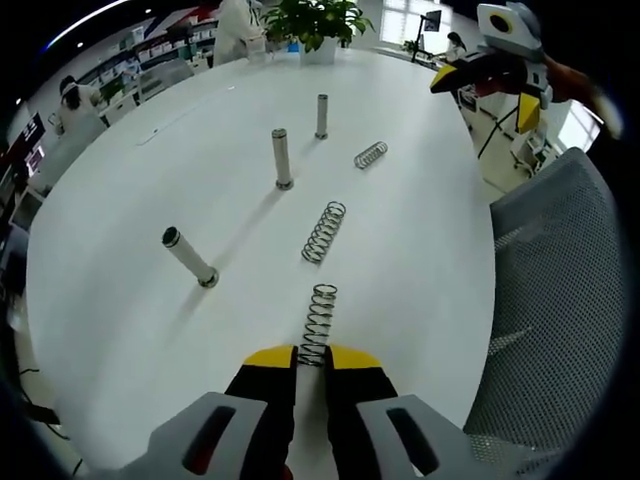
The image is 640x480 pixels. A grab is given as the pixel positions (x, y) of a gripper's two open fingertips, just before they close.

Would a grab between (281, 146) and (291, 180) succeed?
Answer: Yes

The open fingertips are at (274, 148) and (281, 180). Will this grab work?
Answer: Yes

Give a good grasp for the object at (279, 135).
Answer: [[263, 176], [297, 149]]

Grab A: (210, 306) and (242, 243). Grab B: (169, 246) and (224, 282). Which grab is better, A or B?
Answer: B

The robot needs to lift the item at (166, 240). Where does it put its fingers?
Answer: [[171, 300], [215, 227]]

